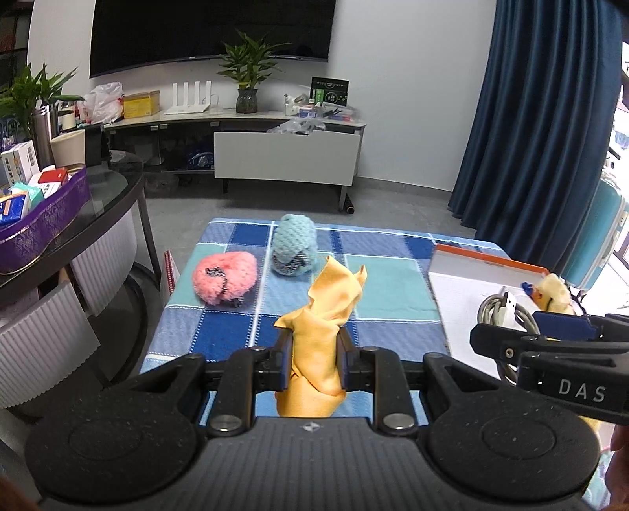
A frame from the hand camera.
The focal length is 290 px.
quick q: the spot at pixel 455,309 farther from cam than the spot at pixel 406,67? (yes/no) No.
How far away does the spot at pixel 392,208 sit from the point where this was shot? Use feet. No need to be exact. 5 feet.
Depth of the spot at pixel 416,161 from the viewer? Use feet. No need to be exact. 6 feet.
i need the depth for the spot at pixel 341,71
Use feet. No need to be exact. 4 feet.
